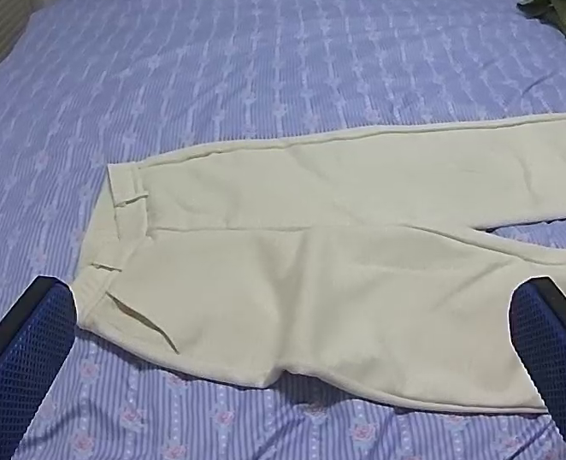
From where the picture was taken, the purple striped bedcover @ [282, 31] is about 43.4 in away.
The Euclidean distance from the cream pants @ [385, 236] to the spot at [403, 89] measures 15.7 in.
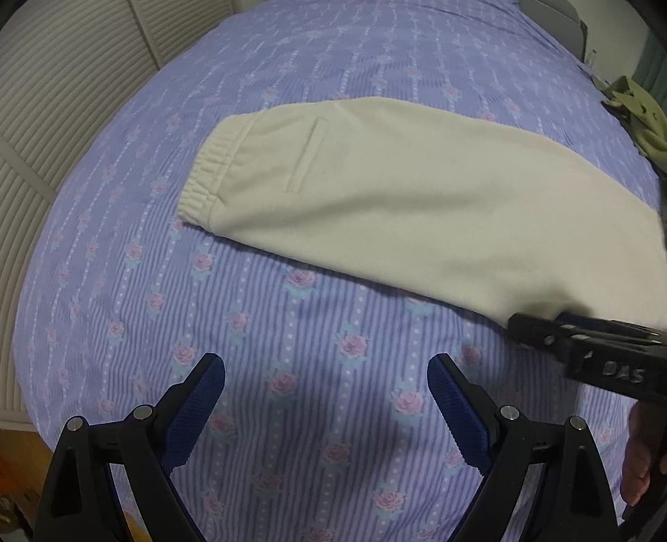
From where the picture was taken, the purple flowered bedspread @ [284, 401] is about 7.4 in away.
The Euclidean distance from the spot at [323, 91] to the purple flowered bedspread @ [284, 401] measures 14.3 in.
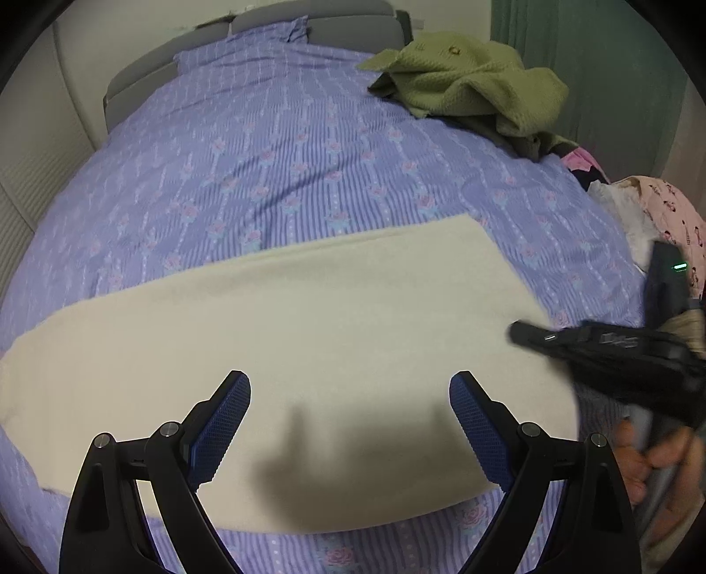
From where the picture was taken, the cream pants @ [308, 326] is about 8.5 in away.
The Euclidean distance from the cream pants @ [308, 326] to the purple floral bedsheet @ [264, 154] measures 11.9 in.
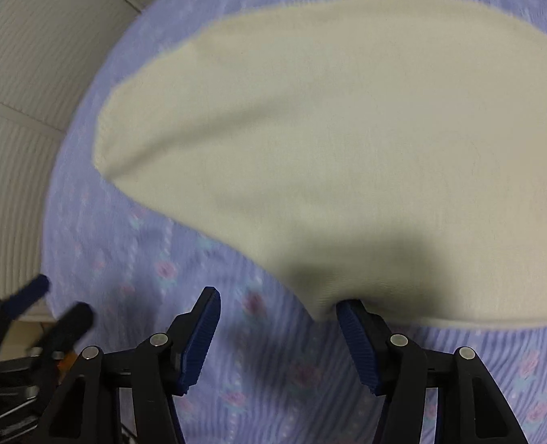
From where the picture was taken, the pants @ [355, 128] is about 5.2 in away.
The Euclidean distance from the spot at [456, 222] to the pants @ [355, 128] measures 3.0 in.
